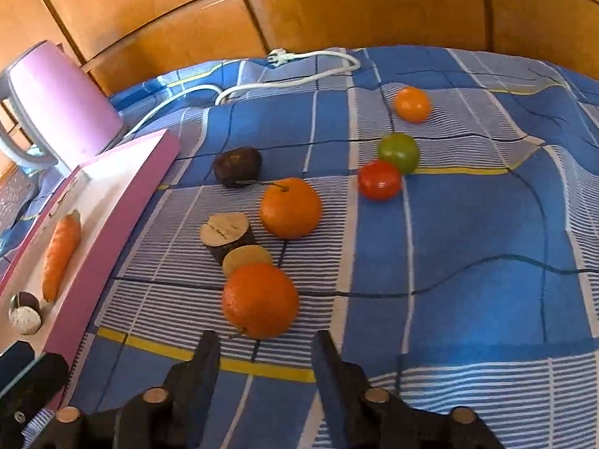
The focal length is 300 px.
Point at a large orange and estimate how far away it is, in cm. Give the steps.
Pixel: (259, 295)
Edge pixels: (230, 276), (290, 325)
Size in the image = sqrt((290 - 230)**2 + (325 - 276)**2) = 77 px
Real size ~ 3.7 cm
Depth = focal length * real size / size in the image = 300 * 3.7 / 77 = 14.4 cm
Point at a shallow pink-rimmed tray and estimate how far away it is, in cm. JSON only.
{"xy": [113, 186], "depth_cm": 32.6}
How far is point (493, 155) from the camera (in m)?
0.180
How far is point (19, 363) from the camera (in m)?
0.124
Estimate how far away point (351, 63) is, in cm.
33.3
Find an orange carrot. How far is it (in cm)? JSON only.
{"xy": [67, 233], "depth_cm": 26.2}
